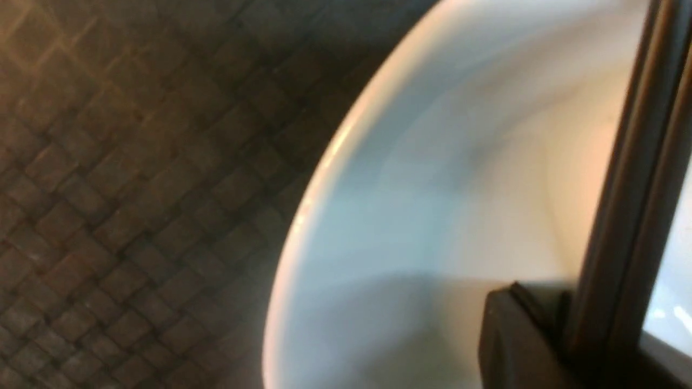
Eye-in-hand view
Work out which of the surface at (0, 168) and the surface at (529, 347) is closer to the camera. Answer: surface at (529, 347)
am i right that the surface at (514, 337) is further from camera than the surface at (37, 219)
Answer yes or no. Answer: no
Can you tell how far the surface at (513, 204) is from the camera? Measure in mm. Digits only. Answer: 100
